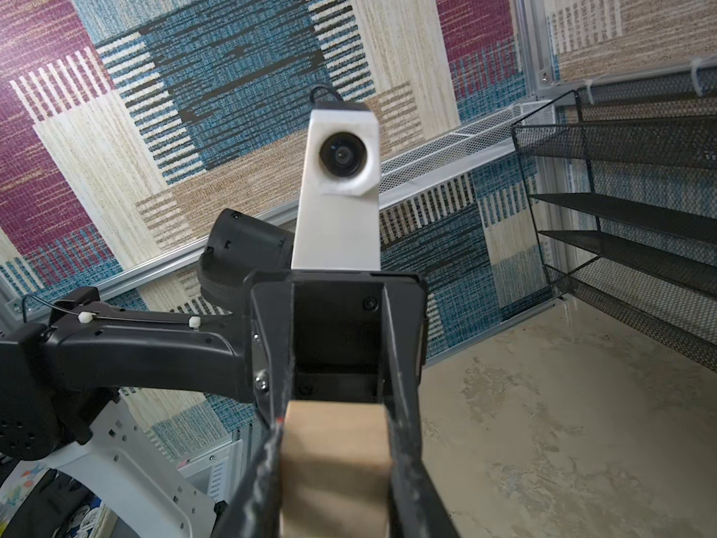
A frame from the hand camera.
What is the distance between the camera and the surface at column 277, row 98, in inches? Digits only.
21.7
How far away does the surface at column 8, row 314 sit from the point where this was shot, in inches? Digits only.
21.2
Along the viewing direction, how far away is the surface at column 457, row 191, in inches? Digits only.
27.3
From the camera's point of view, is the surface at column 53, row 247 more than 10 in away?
Yep
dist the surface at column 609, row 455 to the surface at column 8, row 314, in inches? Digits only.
37.0
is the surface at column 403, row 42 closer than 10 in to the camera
Nope
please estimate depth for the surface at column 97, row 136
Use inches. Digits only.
19.9
